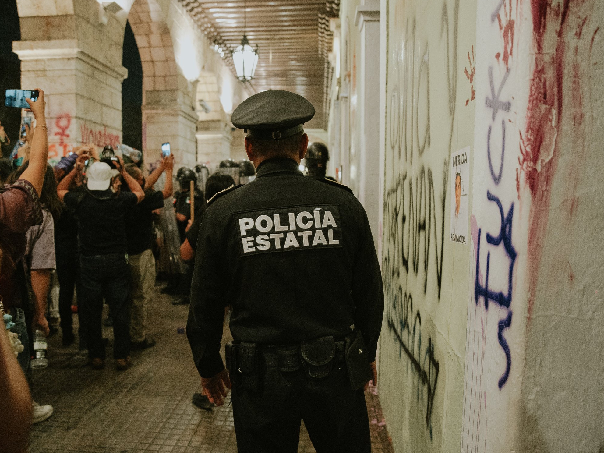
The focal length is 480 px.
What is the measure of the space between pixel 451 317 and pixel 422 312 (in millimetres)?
562

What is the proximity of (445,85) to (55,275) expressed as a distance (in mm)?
5640

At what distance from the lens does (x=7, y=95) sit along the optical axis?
123 inches

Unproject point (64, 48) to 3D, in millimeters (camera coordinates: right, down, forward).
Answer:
(-3304, -2482, 6555)

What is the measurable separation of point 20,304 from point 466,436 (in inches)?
110

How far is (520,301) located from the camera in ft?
4.23

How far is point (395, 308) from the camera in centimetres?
321

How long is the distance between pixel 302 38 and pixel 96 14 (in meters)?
8.41

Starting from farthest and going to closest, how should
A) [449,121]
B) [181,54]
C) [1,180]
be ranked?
1. [181,54]
2. [1,180]
3. [449,121]

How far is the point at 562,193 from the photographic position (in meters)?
1.27

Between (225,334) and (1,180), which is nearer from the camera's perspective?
(1,180)

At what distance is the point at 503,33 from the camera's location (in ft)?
4.45

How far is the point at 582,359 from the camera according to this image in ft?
4.33

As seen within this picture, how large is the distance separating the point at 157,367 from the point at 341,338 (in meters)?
3.56

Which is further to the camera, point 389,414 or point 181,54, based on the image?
point 181,54

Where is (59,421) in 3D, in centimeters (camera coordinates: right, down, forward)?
(-189, 152, 362)

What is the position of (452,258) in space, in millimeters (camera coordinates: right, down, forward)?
(597, 128, 1958)

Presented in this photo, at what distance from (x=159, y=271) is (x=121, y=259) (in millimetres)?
4806

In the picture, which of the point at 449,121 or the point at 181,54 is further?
the point at 181,54

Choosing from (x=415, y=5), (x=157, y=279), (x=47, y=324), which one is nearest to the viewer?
(x=415, y=5)

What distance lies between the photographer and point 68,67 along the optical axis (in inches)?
261

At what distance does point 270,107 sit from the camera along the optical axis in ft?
6.36

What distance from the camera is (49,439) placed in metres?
3.34
